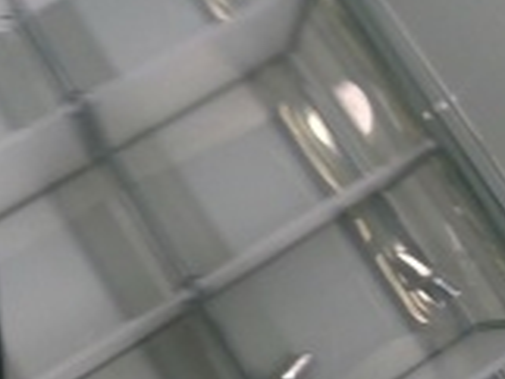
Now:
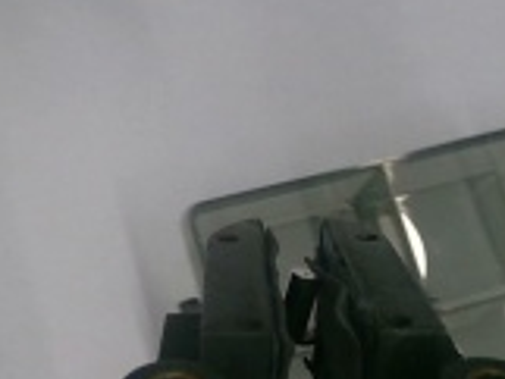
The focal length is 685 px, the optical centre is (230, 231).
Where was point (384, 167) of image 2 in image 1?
out of view
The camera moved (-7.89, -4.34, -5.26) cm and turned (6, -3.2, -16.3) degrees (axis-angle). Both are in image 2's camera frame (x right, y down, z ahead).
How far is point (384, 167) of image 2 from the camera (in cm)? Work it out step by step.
In image 1: out of view, so can't triangulate
Depth by eye: about 21.9 cm
